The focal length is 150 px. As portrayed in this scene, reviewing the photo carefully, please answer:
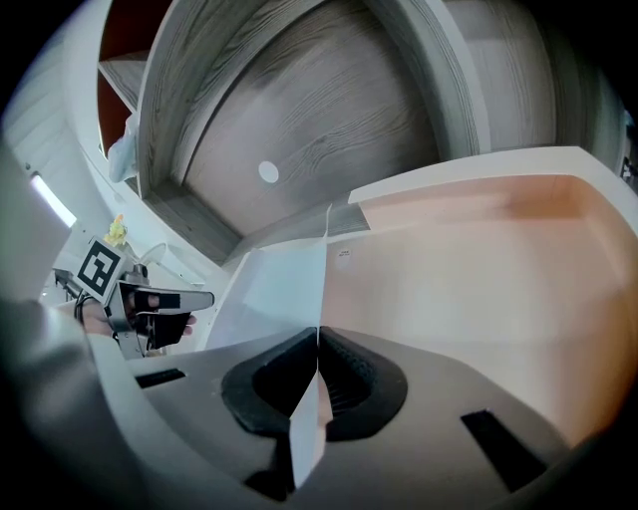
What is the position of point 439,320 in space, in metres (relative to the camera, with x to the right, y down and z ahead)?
(0.082, 0.045, 0.080)

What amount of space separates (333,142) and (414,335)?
10.64 inches

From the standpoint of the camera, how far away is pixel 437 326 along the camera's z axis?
0.258 feet

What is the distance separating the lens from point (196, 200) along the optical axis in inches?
15.87

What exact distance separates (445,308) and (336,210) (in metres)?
0.207

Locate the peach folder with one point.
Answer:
[469,269]

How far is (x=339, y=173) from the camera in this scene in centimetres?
25.1

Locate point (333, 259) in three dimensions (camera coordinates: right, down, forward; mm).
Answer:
(18, 7, 172)

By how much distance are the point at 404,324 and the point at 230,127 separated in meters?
0.394

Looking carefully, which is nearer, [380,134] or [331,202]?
[380,134]

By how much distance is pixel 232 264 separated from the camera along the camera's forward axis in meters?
0.393

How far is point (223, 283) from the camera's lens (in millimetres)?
348

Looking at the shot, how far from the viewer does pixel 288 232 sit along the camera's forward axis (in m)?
0.303

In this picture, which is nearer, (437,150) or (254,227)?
(437,150)

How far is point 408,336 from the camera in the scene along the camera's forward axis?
0.283 feet

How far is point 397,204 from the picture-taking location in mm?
127

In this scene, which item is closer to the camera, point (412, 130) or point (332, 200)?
point (412, 130)

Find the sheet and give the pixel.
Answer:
[274, 295]

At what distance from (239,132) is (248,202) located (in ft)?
0.593
